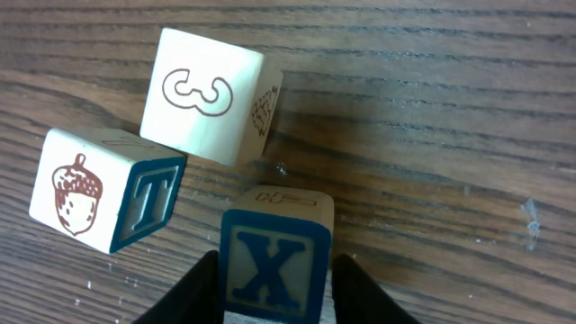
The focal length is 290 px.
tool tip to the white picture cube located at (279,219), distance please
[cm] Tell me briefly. The white picture cube located at (279,219) is located 2.8 centimeters from the end effector's fingertips.
